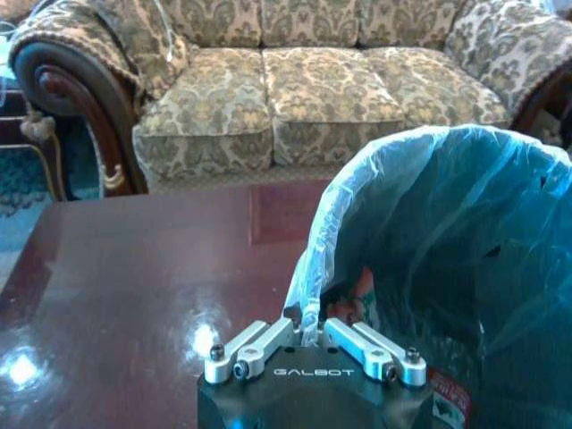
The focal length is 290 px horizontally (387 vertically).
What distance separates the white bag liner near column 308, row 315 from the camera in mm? 178 mm
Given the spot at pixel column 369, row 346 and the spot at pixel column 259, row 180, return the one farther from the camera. The spot at pixel column 259, row 180
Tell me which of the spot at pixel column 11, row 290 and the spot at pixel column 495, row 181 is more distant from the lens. The spot at pixel column 11, row 290
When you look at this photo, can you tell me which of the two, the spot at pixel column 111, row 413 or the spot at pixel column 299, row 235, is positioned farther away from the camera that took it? The spot at pixel column 299, row 235
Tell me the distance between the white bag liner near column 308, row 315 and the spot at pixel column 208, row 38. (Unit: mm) 1507 mm
